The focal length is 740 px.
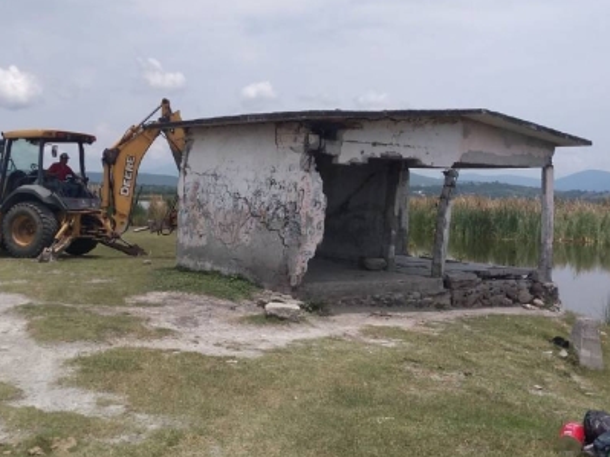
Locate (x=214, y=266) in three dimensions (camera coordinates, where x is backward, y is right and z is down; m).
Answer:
(-11.36, -1.40, 0.59)

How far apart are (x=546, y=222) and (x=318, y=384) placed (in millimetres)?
7390

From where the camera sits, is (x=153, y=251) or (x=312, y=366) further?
(x=153, y=251)

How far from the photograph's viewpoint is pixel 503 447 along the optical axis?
5.26 meters

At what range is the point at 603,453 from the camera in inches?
200

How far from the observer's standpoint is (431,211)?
23273 mm

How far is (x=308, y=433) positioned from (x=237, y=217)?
5959 mm

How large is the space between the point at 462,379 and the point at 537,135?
608 cm

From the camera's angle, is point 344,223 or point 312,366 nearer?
point 312,366

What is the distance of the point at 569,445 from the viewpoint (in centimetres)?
534

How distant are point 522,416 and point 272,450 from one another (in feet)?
7.37

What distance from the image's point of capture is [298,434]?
5.28 m

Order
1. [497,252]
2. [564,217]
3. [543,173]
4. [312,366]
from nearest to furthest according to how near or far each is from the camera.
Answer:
[312,366] → [543,173] → [497,252] → [564,217]

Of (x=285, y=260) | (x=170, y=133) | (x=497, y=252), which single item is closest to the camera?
(x=285, y=260)

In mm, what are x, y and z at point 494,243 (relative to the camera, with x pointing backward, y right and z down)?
(-24774, 6254, 508)

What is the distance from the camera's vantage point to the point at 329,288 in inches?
413

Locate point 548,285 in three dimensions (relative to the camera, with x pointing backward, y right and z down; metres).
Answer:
(-12.50, 4.03, 0.94)

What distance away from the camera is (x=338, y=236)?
1404cm

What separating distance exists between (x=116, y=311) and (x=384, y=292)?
4.06 meters

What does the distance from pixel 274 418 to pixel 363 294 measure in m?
5.31

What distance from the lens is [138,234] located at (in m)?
20.2

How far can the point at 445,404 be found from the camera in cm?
620

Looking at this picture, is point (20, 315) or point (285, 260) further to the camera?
point (285, 260)
